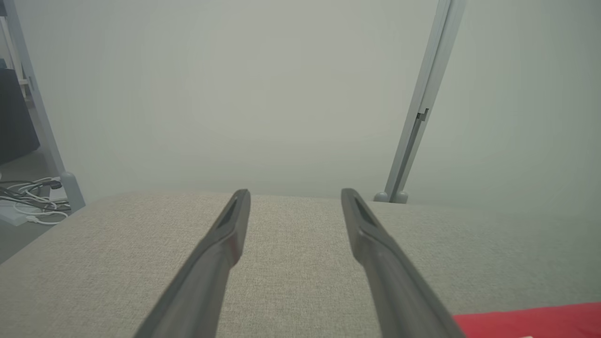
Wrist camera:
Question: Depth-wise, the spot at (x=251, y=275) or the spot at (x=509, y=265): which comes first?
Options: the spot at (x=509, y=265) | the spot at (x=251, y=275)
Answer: the spot at (x=251, y=275)

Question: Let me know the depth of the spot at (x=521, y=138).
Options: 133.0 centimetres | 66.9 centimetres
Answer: 66.9 centimetres

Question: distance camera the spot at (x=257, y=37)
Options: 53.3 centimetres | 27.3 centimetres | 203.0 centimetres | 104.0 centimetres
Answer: 53.3 centimetres

